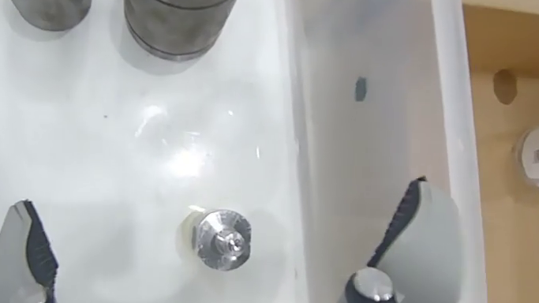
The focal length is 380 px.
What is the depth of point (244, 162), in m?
0.21
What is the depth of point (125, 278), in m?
0.20
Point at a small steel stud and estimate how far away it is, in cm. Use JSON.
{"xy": [222, 247], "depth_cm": 15.6}
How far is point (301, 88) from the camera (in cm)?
20.8
